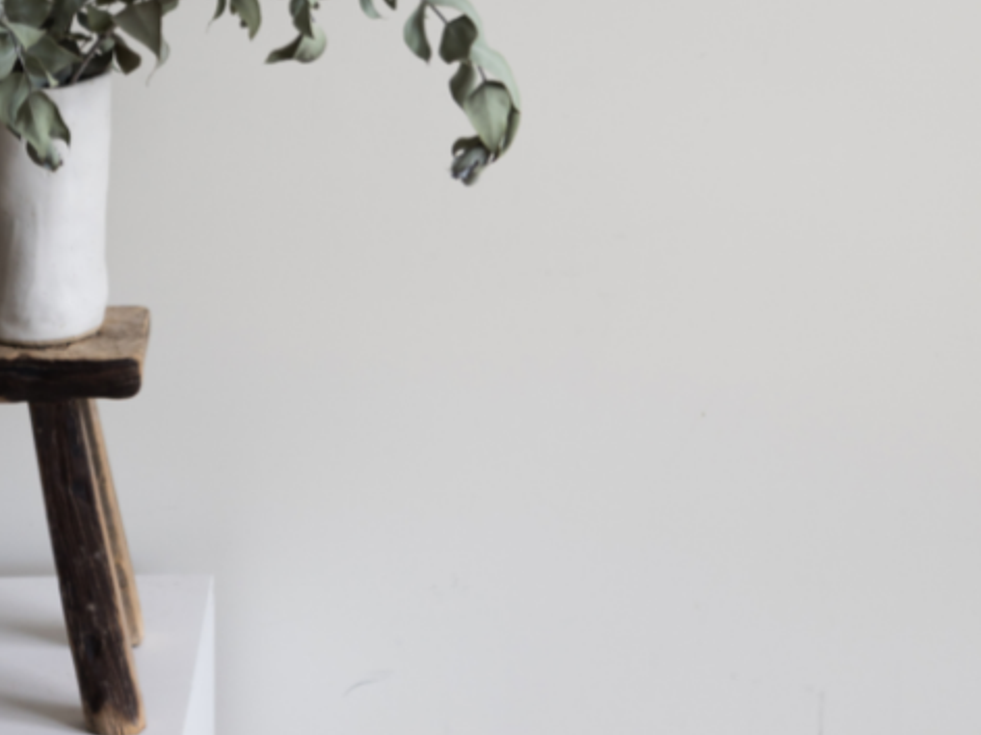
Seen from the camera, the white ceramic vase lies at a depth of 1.29 m.
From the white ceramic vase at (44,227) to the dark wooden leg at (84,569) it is 0.27 m.
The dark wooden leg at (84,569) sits 1.33 m from the camera.
